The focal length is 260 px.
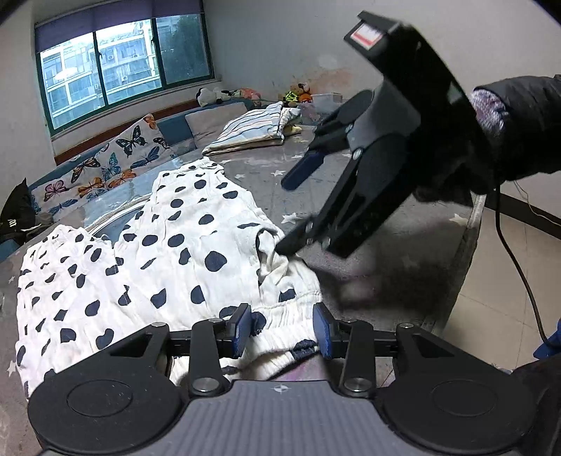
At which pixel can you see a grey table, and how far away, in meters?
(368,267), 0.203 meters

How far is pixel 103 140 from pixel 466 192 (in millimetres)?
2511

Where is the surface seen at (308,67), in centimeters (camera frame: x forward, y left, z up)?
(181.0, -23.8, 149.5)

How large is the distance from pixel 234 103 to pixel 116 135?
3.691ft

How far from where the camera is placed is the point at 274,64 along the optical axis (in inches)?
79.15

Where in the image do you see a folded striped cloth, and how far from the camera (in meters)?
[252,130], 0.556 meters

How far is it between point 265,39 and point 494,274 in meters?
2.588

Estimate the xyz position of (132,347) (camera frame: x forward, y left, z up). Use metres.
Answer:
(0.077, 0.053, -0.037)

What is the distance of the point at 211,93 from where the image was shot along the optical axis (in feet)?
6.702

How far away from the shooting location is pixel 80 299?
203 millimetres

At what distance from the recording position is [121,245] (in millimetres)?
267

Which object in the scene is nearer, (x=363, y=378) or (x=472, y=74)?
(x=363, y=378)

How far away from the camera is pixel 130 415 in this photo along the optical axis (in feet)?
0.144

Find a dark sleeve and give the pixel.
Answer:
[519,123]

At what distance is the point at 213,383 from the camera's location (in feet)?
0.199

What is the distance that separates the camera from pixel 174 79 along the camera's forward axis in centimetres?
235.0

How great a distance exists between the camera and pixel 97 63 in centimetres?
165.6

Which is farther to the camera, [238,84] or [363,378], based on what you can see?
[238,84]

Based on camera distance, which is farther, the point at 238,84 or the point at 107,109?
the point at 238,84

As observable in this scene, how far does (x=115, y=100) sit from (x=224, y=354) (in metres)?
3.011

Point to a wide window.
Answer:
[123,67]
